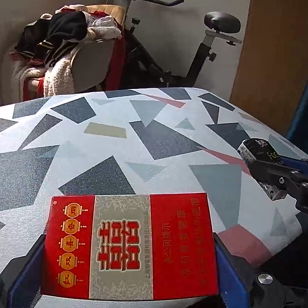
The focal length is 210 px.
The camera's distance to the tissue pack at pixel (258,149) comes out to 0.192 metres.
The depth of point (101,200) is 0.108 metres.
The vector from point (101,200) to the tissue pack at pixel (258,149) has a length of 0.158 metres.
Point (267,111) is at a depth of 0.764 metres.
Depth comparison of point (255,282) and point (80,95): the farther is point (80,95).
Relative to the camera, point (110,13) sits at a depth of 1.019 metres.
